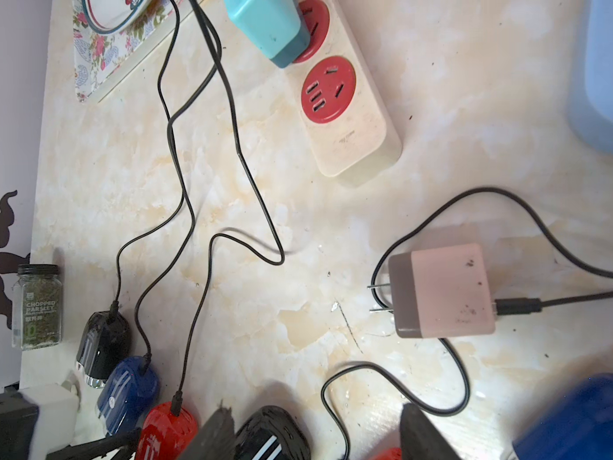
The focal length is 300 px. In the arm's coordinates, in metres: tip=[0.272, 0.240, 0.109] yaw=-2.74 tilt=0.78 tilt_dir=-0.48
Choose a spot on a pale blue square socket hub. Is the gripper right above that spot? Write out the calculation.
Pale blue square socket hub: pixel (270, 20)
Where the gripper would land: (406, 362)
Error right in the image ≈ -0.046 m
Error up in the image ≈ 0.173 m
Image right, in the arm's axes = (cos(yaw), sin(yaw)) = (cos(-2.74), sin(-2.74)) = (-0.920, -0.391)
Image up, in the arm's axes = (-sin(yaw), cos(yaw)) = (0.391, -0.920)
Move = error right · image right + error up · image up = -0.046 · (-0.920, -0.391) + 0.173 · (0.391, -0.920) = (0.110, -0.141) m
Target = tip + move = (0.272, 0.240) + (0.110, -0.141) = (0.382, 0.099) m
Distance to move = √(0.110² + (-0.141)²) = 0.179 m
Lined up (within 0.02 m)? 0.179 ≥ 0.02, so no
